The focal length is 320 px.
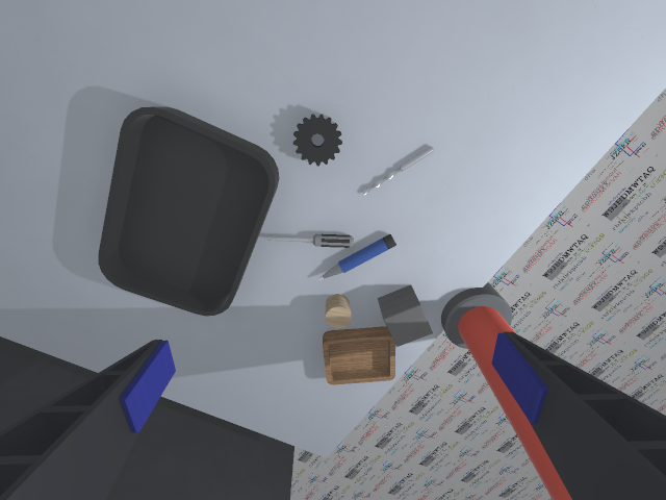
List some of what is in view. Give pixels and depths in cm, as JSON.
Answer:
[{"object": "cube", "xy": [404, 316], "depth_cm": 39.0}, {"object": "gear", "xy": [307, 143], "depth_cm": 33.6}, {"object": "marker", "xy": [361, 256], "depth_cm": 39.2}, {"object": "cylinder", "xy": [337, 310], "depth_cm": 40.6}, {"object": "tray", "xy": [183, 209], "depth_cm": 37.6}, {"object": "screwdriver", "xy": [321, 240], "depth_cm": 38.3}]

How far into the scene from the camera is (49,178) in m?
0.36

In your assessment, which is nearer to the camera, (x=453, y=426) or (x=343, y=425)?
(x=343, y=425)

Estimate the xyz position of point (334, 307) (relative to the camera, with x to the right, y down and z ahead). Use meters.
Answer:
(0.002, 0.072, 0.404)

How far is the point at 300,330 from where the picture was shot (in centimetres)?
45.5

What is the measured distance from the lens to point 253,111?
338 millimetres

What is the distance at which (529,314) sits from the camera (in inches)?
55.63

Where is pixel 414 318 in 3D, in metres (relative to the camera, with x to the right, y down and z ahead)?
(0.099, 0.083, 0.392)

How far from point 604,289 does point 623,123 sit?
4.424 ft

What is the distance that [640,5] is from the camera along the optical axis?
0.31 meters

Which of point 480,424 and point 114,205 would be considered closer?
point 114,205

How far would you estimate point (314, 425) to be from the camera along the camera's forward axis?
0.53 meters

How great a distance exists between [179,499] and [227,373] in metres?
0.26

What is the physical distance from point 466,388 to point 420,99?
1.60 m

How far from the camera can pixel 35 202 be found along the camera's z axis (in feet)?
1.22

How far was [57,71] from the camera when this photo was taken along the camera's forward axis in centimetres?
31.8

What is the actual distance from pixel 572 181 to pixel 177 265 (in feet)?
1.59
